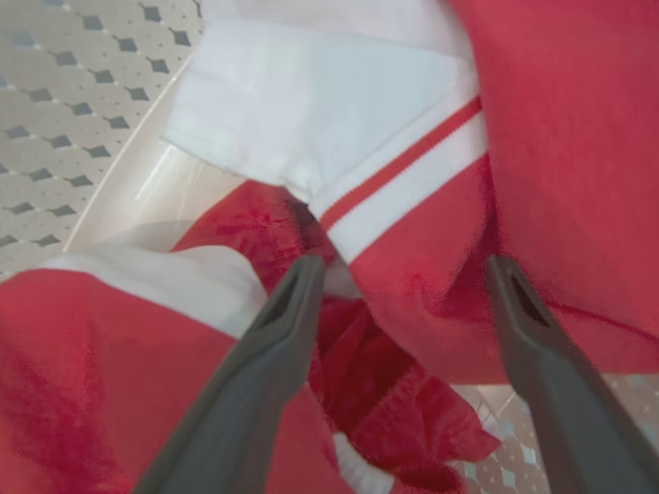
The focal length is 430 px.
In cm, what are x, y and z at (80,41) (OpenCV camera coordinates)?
(-7.3, -6.2, 14.2)

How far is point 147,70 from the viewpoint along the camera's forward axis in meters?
0.169

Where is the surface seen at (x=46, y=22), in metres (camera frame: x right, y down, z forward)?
(-0.076, -0.061, 0.129)

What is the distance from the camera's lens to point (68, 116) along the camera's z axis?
0.159 metres

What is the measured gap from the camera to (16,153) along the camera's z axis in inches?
5.97

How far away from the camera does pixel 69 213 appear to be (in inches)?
7.39

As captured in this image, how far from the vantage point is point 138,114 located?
0.180 meters

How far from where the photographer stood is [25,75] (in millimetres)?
136

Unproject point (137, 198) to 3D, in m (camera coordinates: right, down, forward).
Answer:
(-0.080, -0.021, 0.201)

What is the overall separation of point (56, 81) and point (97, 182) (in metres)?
0.049

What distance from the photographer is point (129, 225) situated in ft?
0.675

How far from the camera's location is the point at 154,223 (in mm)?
207

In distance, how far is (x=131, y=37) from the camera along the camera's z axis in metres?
0.154
